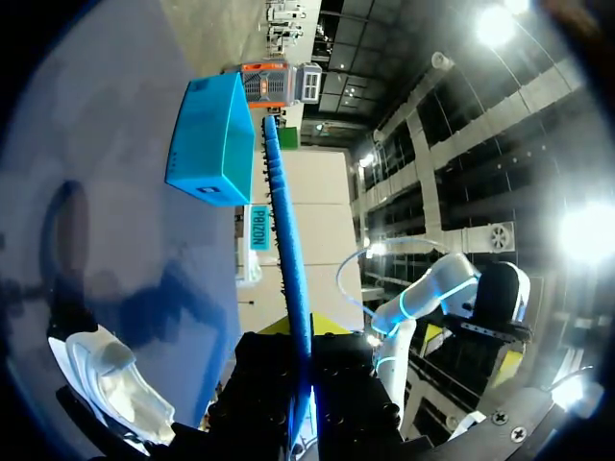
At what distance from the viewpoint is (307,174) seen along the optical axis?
263.2 centimetres

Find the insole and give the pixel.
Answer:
(288, 260)

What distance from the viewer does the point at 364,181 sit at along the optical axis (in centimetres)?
717.5

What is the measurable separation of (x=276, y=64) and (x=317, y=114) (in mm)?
5051

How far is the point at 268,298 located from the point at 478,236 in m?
4.248

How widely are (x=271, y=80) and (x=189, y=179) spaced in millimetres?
2890

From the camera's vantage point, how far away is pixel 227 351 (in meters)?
0.728

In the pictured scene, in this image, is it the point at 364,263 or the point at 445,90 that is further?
the point at 364,263

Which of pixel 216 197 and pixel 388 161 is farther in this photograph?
pixel 388 161

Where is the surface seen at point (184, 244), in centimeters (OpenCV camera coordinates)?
(-31.7, 2.4, 46.6)

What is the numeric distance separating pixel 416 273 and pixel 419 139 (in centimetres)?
371.4

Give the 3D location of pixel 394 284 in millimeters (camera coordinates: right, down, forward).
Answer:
(2747, 1538, 5754)

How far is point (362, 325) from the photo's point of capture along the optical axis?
2.158 meters

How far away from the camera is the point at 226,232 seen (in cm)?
86.8

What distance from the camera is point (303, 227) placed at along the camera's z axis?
2466 mm

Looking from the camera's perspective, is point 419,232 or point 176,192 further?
point 419,232

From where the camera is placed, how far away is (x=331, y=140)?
7.265m

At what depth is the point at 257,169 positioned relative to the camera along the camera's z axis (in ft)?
8.381
